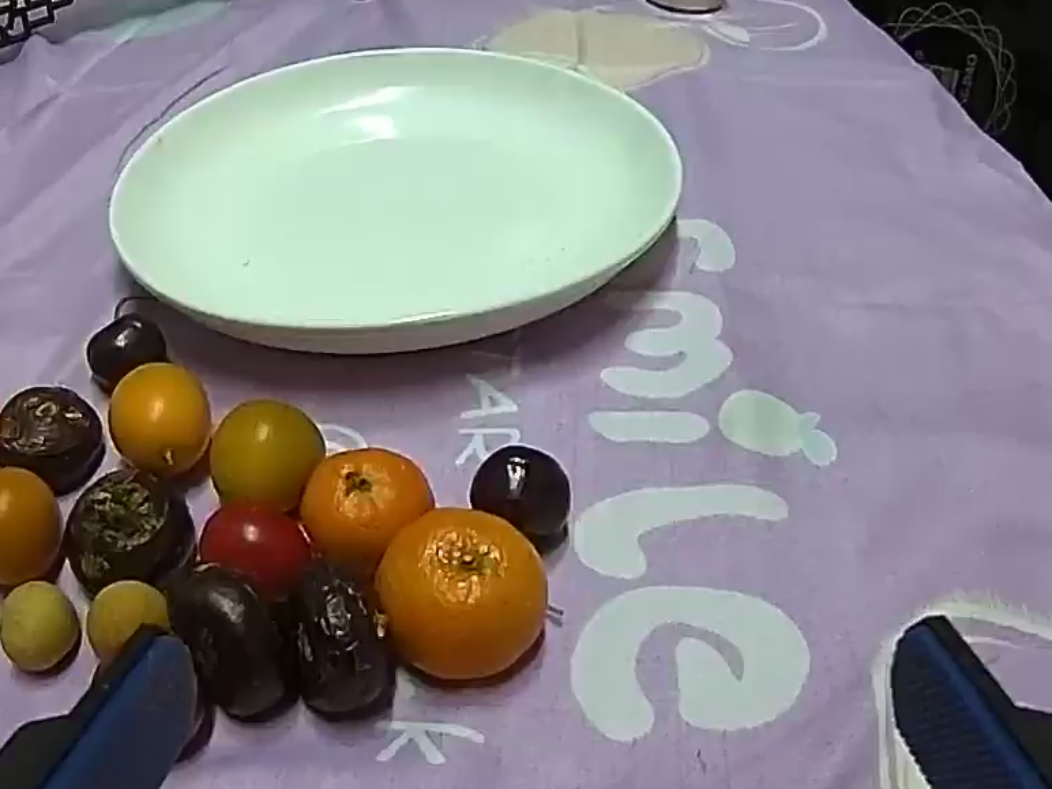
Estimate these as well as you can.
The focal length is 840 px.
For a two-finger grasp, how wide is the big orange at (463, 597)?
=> approx. 0.042 m
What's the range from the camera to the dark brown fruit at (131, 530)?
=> approx. 0.223 m
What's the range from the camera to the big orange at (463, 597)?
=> approx. 0.205 m
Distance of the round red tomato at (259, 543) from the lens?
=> approx. 0.225 m
